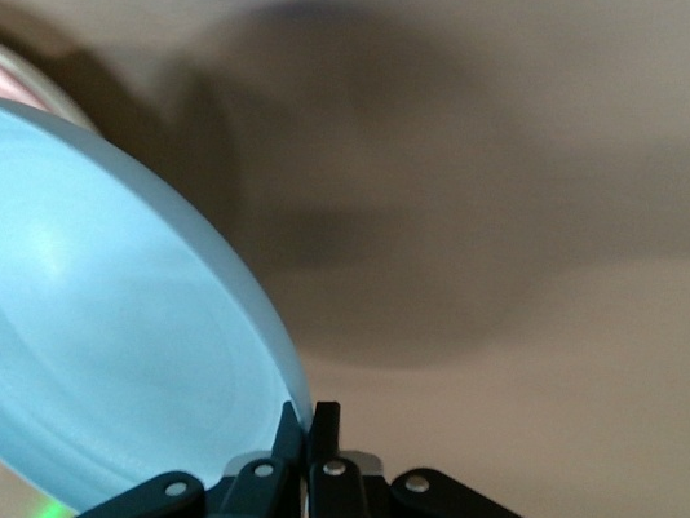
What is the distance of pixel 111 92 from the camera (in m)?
0.24

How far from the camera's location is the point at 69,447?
0.675 feet

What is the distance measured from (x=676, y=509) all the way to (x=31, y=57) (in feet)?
1.44

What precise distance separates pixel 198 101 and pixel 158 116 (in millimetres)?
26

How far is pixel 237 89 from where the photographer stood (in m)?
0.22

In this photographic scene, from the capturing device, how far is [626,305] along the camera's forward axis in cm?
23.3

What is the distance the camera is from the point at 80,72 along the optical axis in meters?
0.24

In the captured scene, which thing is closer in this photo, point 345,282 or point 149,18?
point 149,18

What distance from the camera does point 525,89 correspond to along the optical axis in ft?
0.62

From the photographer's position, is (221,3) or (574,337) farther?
(574,337)

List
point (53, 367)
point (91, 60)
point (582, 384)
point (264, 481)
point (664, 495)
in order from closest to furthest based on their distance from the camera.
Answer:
1. point (264, 481)
2. point (53, 367)
3. point (91, 60)
4. point (582, 384)
5. point (664, 495)

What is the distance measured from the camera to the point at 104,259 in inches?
6.73

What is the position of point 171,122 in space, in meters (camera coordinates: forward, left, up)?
(0.242, 0.085, 0.067)

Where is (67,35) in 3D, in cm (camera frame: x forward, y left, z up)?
(23.0, 13.1, 10.5)

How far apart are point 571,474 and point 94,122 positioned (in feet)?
1.13

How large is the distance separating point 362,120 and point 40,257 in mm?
136

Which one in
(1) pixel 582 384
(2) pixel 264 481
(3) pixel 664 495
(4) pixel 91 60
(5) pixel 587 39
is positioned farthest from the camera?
(3) pixel 664 495

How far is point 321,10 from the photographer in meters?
0.19

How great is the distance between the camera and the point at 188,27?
213 millimetres

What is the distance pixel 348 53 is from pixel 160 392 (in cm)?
15.5

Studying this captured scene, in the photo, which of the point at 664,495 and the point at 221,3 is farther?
the point at 664,495

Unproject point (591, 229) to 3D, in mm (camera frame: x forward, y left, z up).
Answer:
(216, -107, 13)

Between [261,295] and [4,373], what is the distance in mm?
132
